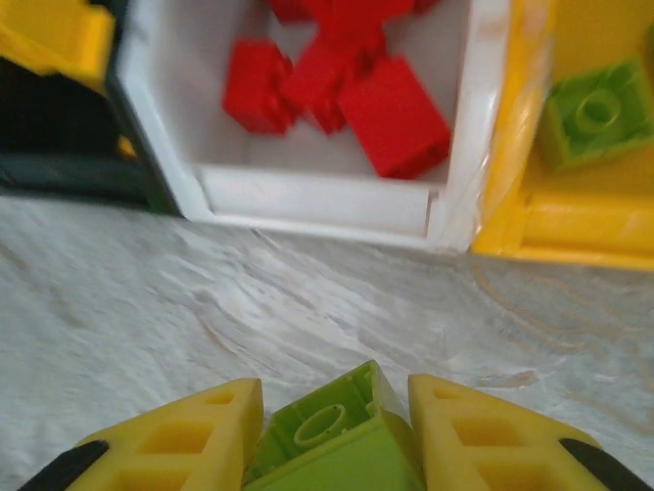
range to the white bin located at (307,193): 0.153 metres.
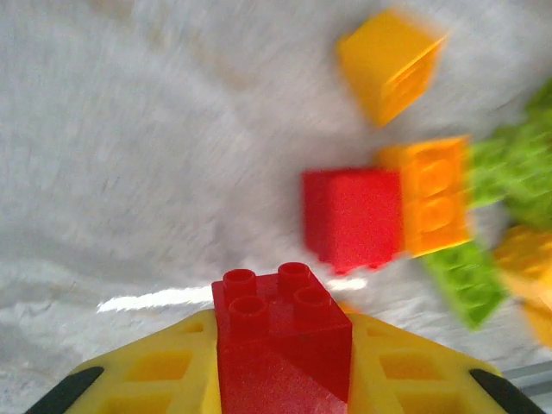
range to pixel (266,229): 0.156 metres.
